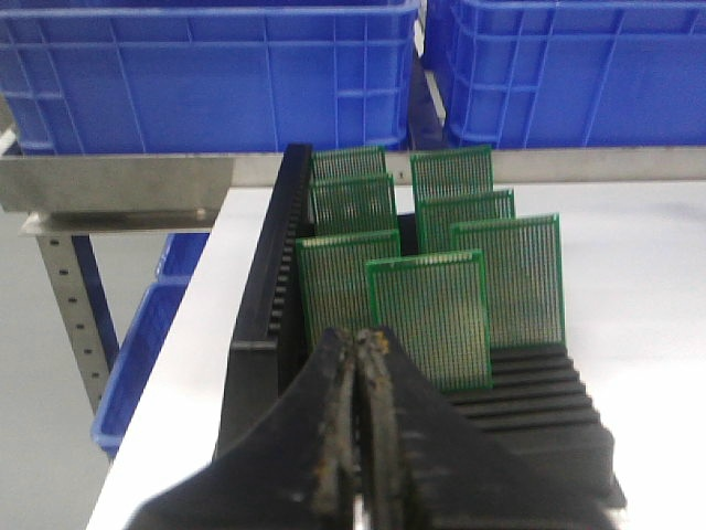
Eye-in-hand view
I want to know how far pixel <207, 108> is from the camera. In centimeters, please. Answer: 54.2 cm.
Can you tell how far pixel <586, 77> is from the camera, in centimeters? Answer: 53.7 cm.
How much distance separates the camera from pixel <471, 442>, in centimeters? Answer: 7.4 cm.
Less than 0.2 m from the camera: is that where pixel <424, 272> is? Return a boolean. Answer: False
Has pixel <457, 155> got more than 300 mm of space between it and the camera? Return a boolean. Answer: True
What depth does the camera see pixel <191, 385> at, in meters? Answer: 0.337 m.
